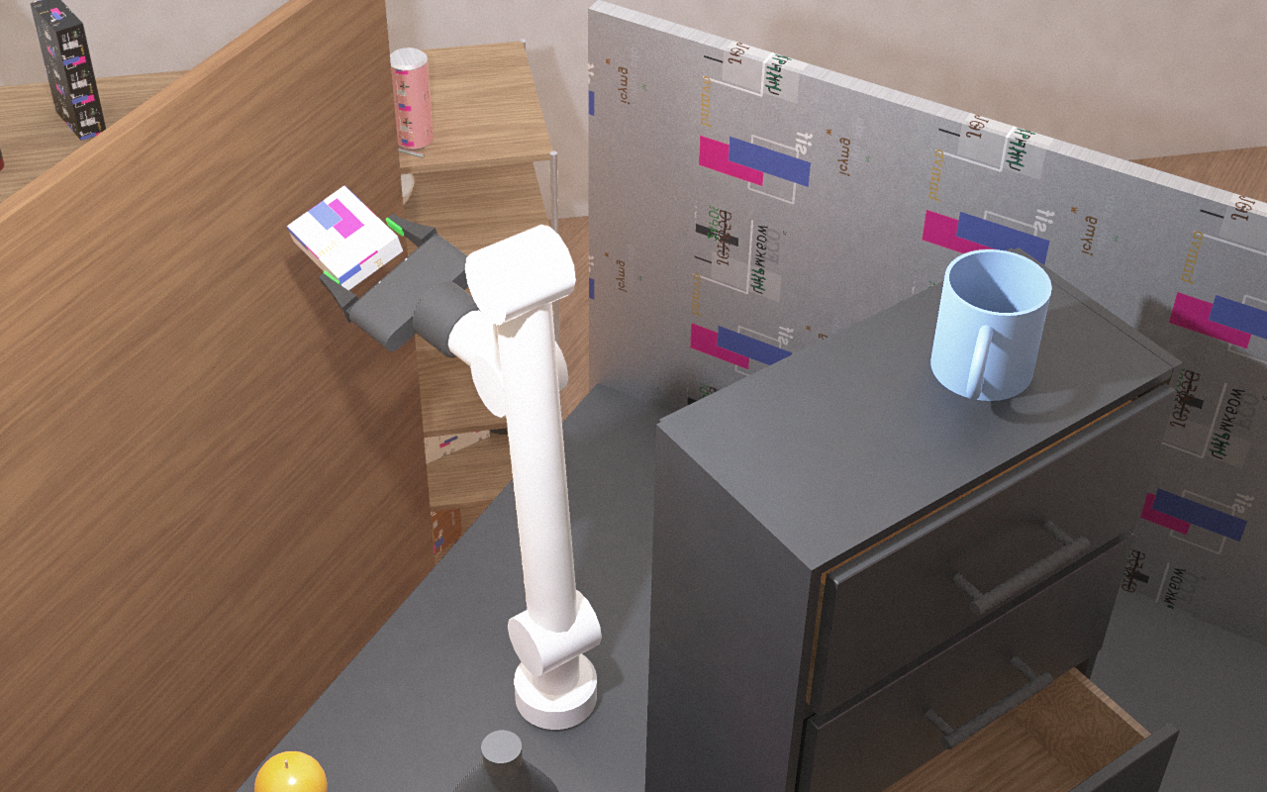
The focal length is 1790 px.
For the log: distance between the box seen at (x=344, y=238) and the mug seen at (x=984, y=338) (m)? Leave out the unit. 0.69
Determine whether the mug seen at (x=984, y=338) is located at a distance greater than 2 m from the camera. No.
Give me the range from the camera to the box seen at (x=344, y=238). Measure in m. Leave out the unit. 1.71
